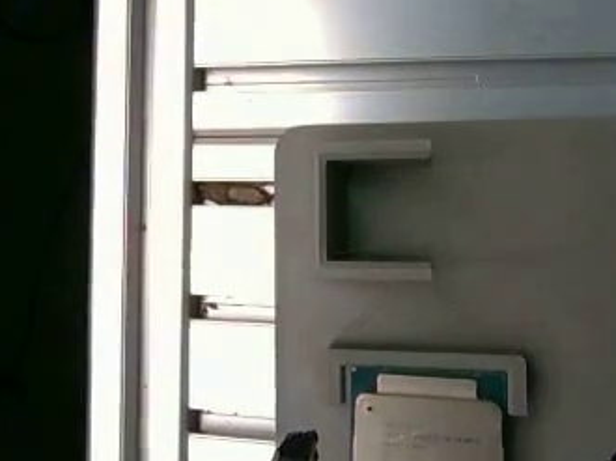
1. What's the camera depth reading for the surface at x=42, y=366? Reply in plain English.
Approximately 1138 mm.
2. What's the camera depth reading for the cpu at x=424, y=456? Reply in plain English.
Approximately 233 mm.
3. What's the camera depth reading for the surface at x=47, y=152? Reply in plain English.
Approximately 1136 mm.
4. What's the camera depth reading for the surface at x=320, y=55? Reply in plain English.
Approximately 248 mm.
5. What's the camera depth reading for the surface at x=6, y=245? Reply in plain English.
Approximately 1147 mm.
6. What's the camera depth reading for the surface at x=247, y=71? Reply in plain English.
Approximately 253 mm.
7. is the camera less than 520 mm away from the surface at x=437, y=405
yes
